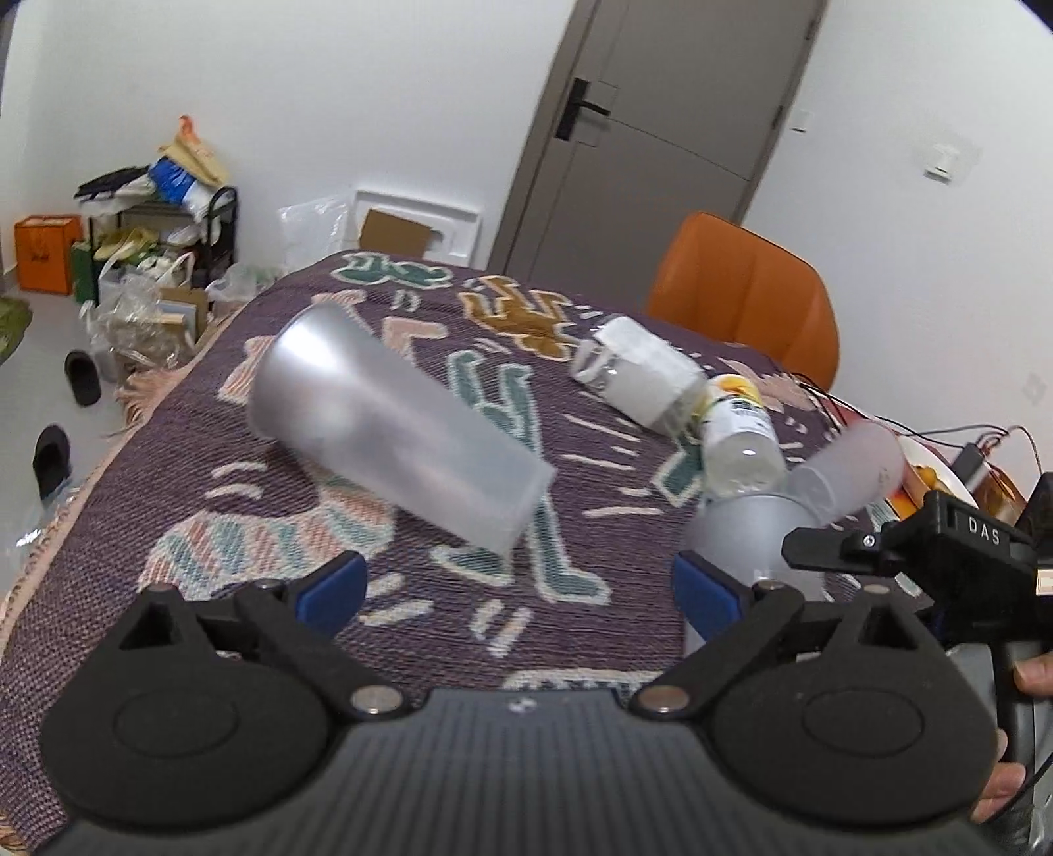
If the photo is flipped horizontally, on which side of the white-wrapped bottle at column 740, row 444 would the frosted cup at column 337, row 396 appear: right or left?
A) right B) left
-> A
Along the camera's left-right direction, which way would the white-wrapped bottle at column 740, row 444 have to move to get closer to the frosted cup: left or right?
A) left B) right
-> A
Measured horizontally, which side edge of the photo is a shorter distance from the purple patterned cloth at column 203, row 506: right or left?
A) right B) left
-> B
